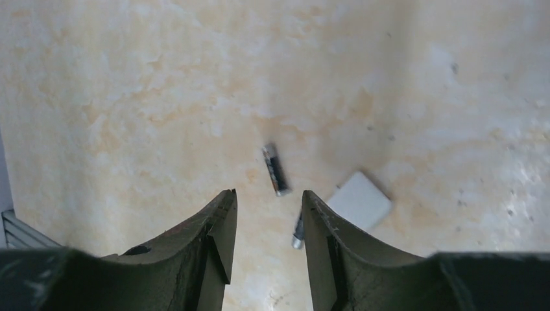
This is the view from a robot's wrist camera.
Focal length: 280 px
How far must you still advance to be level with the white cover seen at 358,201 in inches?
approx. 1.1 inches
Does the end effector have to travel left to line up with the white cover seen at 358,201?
no
